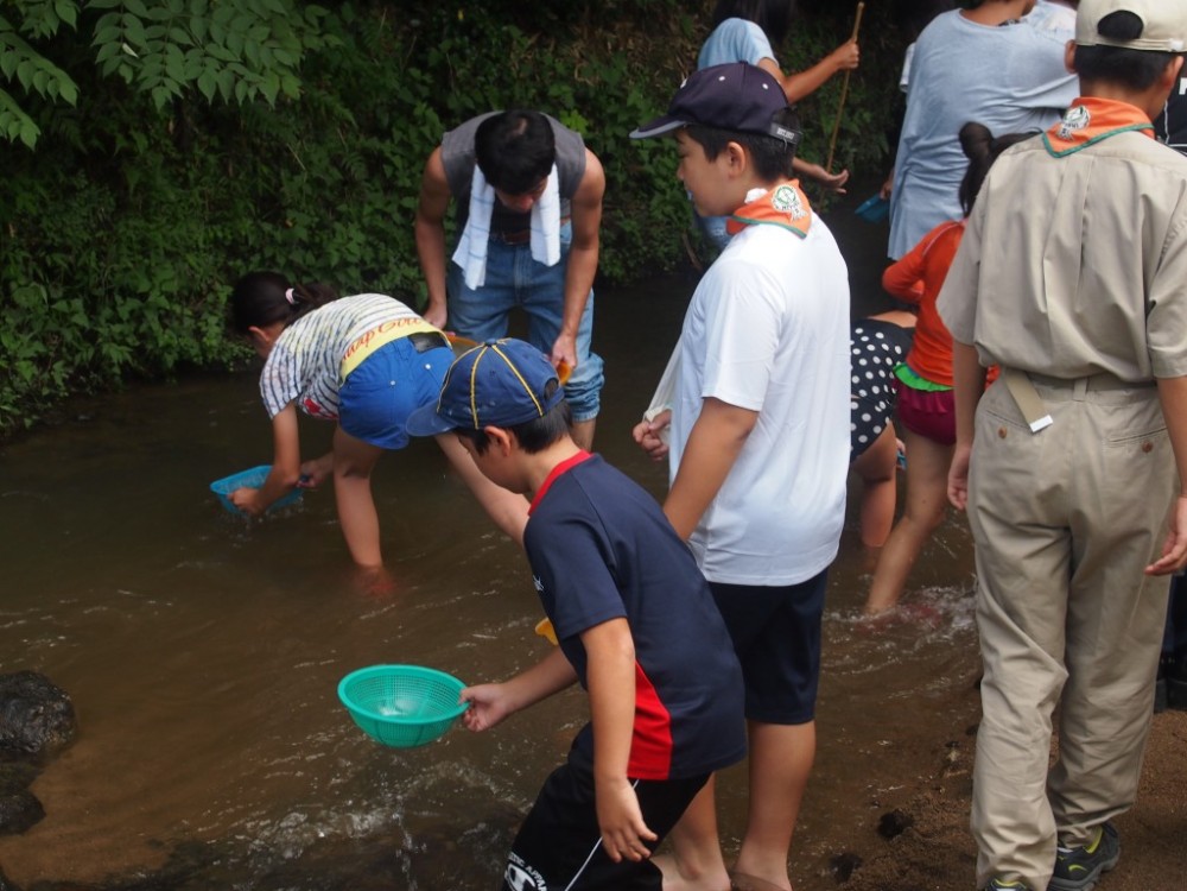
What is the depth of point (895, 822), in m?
3.461
